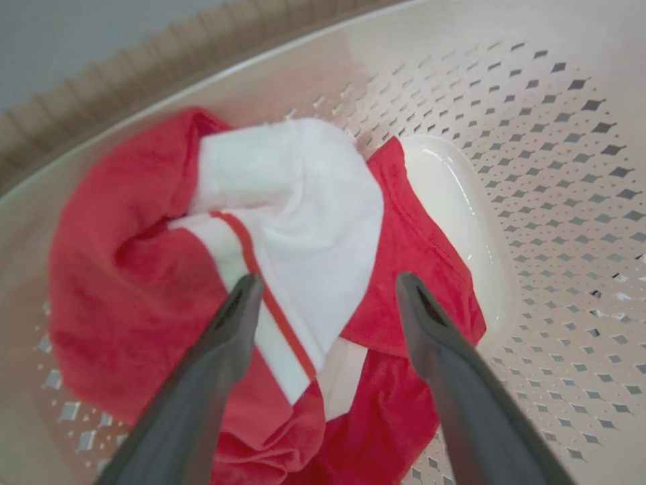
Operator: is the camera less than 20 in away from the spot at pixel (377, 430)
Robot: Yes
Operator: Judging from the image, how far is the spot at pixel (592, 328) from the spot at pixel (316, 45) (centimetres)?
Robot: Estimated: 21 cm.
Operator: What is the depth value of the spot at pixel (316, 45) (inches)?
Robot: 4 in from the camera.
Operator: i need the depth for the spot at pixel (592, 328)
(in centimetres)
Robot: Somewhere near 19 cm.
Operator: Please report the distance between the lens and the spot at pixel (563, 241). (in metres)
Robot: Estimated at 0.19 m.
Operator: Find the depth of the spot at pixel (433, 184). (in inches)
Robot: Around 9 in.
